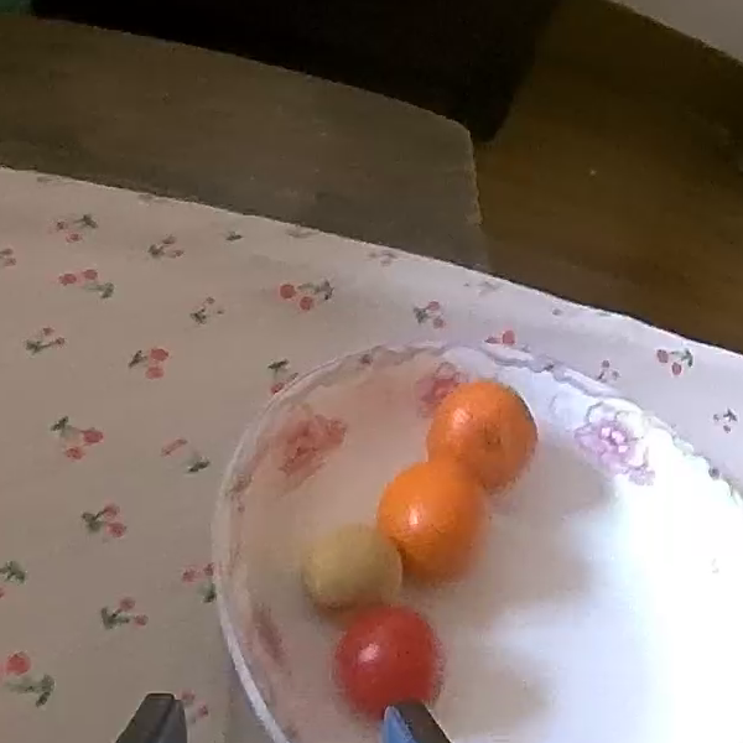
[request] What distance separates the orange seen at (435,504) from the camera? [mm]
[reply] About 251 mm.
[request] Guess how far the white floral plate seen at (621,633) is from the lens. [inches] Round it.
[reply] 11 in or so.
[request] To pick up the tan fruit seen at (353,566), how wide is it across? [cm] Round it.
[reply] I'd put it at 3 cm.
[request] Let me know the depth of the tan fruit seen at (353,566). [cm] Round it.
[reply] Roughly 24 cm from the viewpoint.
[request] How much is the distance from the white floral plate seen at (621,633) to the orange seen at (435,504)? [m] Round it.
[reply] They're about 0.08 m apart.
